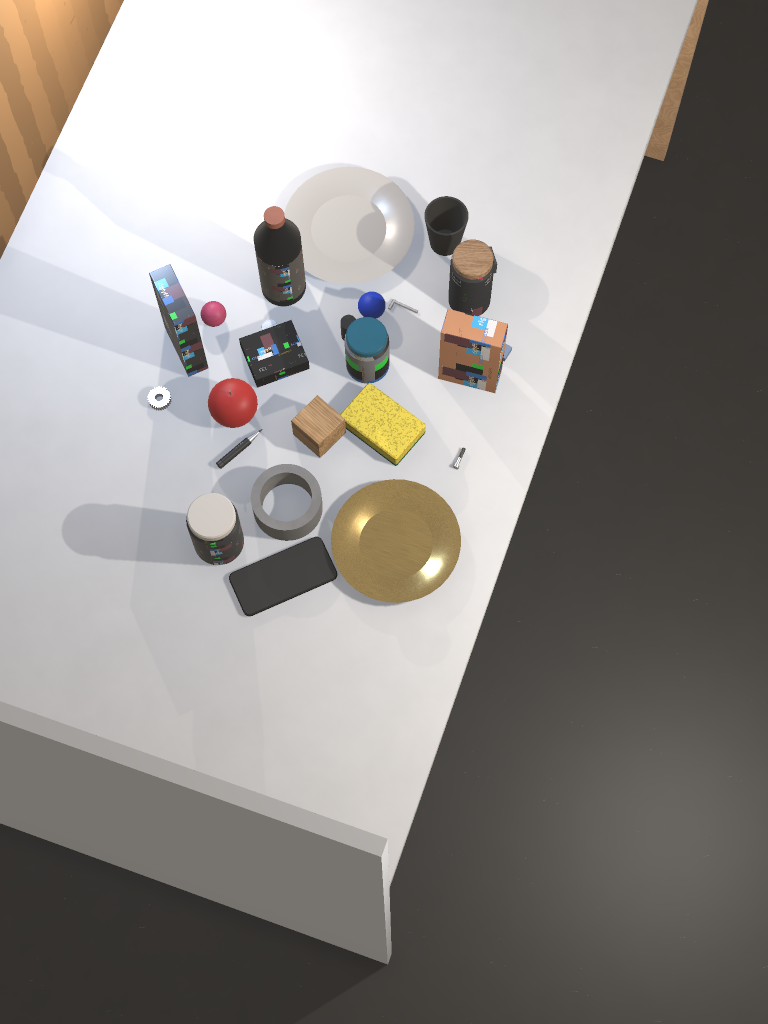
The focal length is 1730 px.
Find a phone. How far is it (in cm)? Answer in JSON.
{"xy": [283, 576], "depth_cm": 252.4}
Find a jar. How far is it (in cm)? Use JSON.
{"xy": [471, 277], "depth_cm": 254.1}
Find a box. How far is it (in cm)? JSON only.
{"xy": [274, 353], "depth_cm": 261.9}
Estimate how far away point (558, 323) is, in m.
2.665
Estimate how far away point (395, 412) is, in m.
2.584
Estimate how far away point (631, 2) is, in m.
2.858
